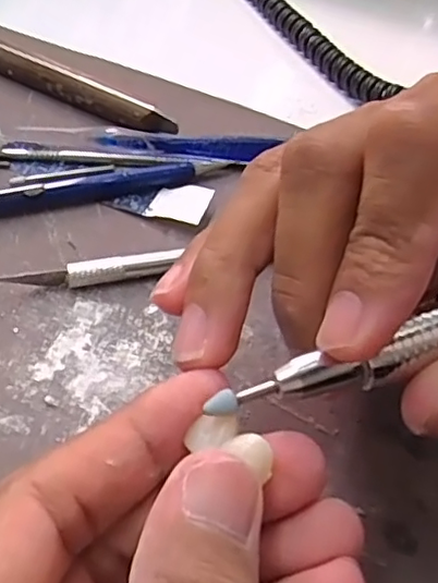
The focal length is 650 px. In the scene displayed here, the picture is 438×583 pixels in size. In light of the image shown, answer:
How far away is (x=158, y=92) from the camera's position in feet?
1.05

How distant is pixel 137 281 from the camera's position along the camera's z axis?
223 millimetres

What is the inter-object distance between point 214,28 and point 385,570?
39.2cm

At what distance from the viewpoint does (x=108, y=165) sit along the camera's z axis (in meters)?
0.26

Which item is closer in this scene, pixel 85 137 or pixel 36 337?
pixel 36 337

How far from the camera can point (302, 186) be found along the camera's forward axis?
0.439 ft

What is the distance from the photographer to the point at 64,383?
0.19 meters

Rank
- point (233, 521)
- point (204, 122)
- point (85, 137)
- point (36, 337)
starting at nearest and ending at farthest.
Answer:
point (233, 521) < point (36, 337) < point (85, 137) < point (204, 122)

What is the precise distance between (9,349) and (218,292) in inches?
3.50

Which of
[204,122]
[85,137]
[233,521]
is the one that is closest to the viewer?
[233,521]

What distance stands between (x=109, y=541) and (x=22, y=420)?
0.224 feet

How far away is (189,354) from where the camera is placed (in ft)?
0.44

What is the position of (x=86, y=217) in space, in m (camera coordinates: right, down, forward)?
(-0.051, -0.028, 0.243)

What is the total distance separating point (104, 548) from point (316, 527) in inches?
1.53

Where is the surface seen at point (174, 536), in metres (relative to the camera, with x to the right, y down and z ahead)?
(-0.007, 0.038, 0.110)

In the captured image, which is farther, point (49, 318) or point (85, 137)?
point (85, 137)

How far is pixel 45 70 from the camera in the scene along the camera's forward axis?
0.28 m

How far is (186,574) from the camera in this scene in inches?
4.17

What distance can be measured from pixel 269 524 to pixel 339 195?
0.208 ft

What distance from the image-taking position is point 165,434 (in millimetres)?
125

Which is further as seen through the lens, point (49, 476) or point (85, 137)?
point (85, 137)

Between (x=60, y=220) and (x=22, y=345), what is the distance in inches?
2.31

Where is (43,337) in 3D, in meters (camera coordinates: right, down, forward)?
(-0.055, 0.014, 0.203)
